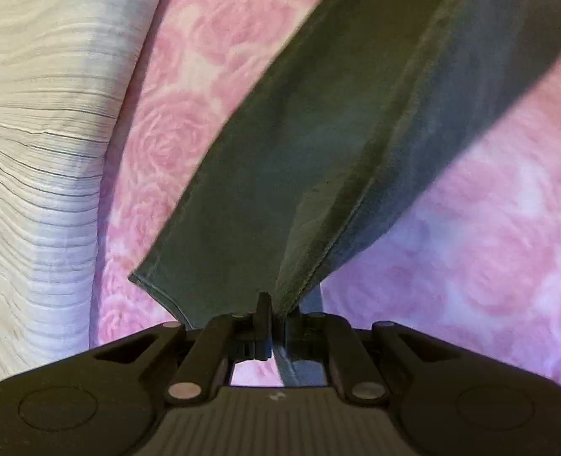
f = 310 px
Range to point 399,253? 32.0 centimeters
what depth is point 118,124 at 37.2 centimeters
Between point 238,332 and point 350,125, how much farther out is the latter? 20.2 centimeters
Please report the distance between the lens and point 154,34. 33.8 centimeters
